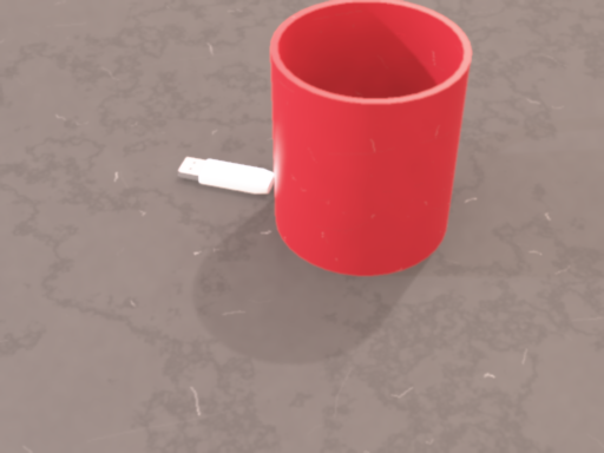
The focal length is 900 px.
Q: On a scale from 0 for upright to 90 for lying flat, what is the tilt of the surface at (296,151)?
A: 0 deg
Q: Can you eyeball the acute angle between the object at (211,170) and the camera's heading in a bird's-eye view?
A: 73 deg
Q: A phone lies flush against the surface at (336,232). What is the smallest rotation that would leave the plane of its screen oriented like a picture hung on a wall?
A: 0 deg
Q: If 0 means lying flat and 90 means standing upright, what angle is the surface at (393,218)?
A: 90 deg
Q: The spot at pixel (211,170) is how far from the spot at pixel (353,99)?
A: 13 centimeters
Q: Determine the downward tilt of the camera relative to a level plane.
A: 42 deg
